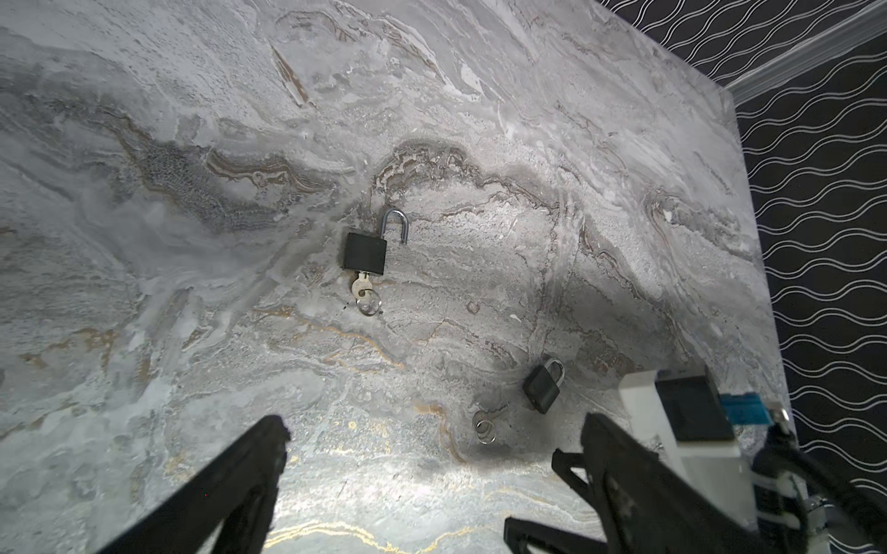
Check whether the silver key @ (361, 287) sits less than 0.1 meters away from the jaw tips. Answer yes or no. no
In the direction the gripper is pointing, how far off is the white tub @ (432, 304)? I can't find the white tub in this picture.
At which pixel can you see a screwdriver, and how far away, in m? I'd need a view that shows the screwdriver, and this one doesn't.
